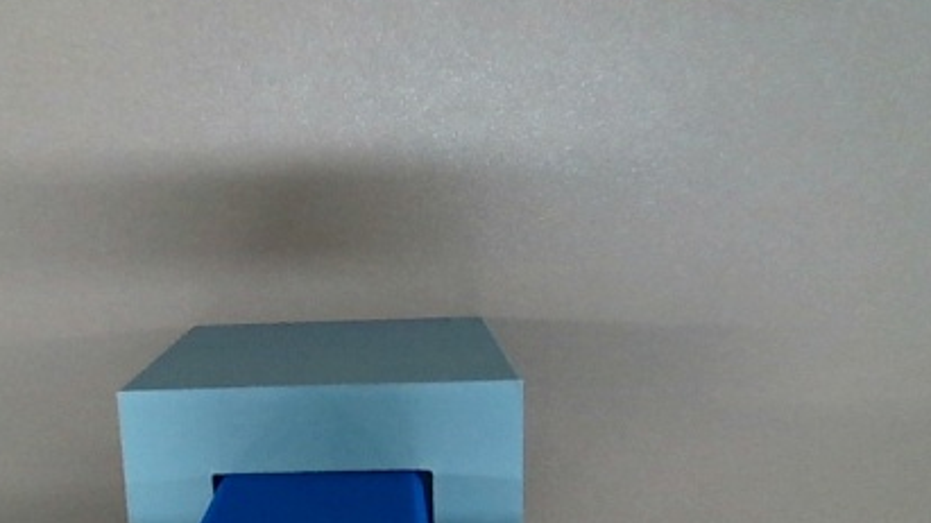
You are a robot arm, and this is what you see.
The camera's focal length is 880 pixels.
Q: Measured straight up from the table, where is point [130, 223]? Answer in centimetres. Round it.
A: Roughly 0 centimetres
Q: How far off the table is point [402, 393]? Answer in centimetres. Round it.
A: Roughly 8 centimetres
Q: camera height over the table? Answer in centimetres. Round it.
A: Roughly 27 centimetres
